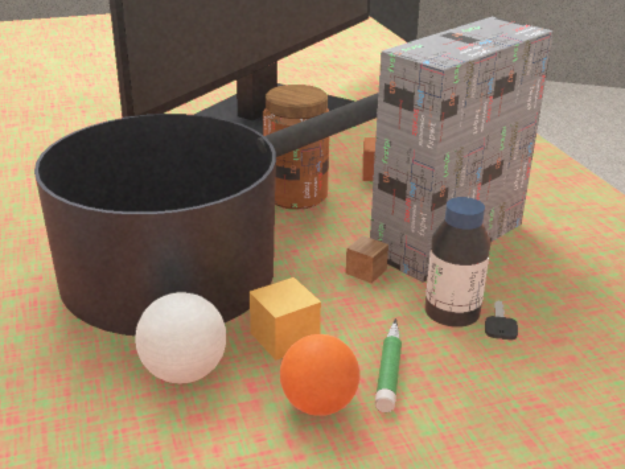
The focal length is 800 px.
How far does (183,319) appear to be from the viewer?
0.567m

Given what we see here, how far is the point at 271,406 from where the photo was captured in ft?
1.908

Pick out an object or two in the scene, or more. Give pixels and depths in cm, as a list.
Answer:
- block [283, 316]: 61.0 cm
- jar [303, 164]: 81.0 cm
- marker [389, 370]: 59.6 cm
- ball [320, 374]: 54.1 cm

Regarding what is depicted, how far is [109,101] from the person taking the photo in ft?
3.632

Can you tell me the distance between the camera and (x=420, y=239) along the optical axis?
0.707 m

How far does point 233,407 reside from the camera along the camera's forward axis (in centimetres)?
58.0

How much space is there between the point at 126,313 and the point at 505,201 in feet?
1.225

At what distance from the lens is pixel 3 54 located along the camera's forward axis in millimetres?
1278

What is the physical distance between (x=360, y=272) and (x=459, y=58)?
0.675ft

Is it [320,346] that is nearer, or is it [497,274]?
[320,346]

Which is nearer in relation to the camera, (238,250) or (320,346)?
(320,346)

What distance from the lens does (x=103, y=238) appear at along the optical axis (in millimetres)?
605

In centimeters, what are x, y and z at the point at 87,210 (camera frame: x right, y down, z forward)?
(-16.7, -1.8, 59.5)

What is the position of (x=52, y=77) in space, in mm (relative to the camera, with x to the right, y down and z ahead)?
(-387, -234, 1189)

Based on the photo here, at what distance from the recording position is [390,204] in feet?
2.360

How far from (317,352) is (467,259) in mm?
159

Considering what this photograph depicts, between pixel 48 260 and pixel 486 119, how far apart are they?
419 millimetres
